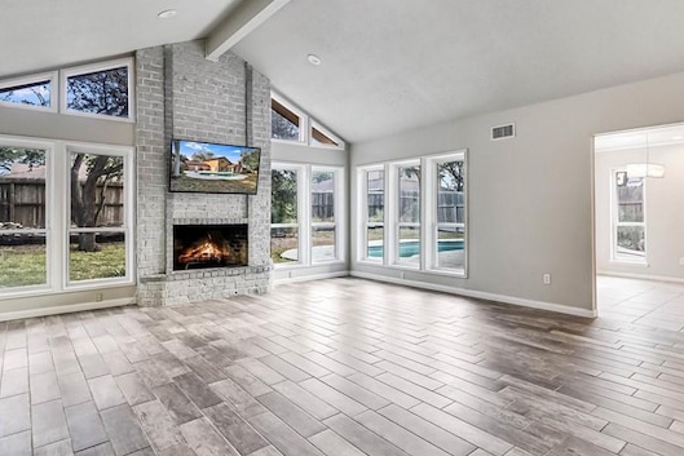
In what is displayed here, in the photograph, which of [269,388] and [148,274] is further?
[148,274]

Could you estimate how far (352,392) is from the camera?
9.62 feet

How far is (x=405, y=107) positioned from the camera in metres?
6.44

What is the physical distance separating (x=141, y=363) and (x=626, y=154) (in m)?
8.88

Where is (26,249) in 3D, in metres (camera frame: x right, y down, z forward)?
(-3.92, 0.27, 5.34)

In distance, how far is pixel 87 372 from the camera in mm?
3439

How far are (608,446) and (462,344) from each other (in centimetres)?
177

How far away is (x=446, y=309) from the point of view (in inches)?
210

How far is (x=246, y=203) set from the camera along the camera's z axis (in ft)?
22.3

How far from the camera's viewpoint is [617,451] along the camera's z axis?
2103mm

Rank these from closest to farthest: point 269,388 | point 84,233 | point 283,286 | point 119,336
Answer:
point 269,388 → point 119,336 → point 84,233 → point 283,286

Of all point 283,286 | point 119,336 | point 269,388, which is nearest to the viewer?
point 269,388

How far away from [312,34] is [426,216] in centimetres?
334

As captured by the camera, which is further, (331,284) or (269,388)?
(331,284)

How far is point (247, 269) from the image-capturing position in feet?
21.8

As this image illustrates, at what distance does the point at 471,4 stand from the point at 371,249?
200 inches

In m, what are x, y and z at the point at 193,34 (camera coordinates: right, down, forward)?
(-2.04, -2.68, 5.76)

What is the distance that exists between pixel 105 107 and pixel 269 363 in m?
4.42

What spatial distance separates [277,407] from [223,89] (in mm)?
5293

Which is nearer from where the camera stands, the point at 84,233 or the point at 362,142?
the point at 84,233

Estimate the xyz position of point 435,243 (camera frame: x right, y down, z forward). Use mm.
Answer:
(1611, 265, 6960)

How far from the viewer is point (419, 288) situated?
6880 mm

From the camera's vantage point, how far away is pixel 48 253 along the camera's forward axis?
5.45 m
